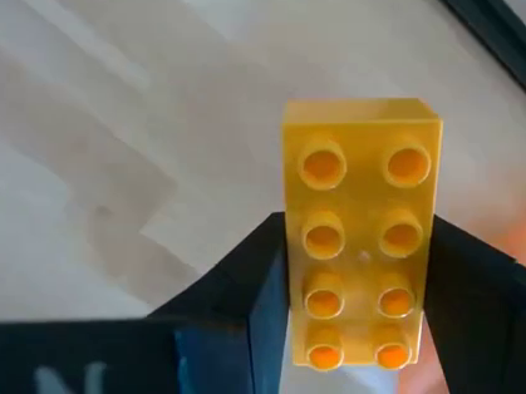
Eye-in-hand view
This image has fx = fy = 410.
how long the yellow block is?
6.4 cm.
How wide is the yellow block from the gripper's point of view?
3.1 cm.
